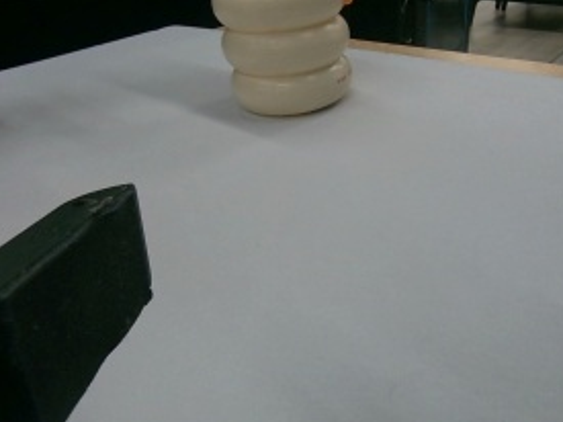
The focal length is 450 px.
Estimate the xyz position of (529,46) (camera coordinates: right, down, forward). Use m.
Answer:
(1.584, -1.057, 2.661)

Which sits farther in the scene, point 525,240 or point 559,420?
point 525,240

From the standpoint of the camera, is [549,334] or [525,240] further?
[525,240]

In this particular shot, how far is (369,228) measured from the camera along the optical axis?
226 mm

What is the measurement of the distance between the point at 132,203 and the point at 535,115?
0.309 metres

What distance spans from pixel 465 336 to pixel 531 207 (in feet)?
0.314

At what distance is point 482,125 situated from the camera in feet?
0.989

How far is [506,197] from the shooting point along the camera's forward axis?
0.227 m

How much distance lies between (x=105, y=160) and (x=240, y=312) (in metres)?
0.200

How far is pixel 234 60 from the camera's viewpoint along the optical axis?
0.352 metres

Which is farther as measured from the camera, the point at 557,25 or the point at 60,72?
the point at 557,25

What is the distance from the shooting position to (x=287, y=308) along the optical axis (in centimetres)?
19.0

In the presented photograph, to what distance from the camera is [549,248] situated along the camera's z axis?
0.190 meters

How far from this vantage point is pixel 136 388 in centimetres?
17.0

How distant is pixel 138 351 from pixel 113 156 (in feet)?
0.650

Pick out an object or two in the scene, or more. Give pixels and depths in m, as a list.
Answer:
- cup (285,46): 0.327 m

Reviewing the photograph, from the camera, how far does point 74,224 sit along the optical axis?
0.249 ft

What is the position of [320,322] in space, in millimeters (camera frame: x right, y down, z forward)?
(16, 45, 180)
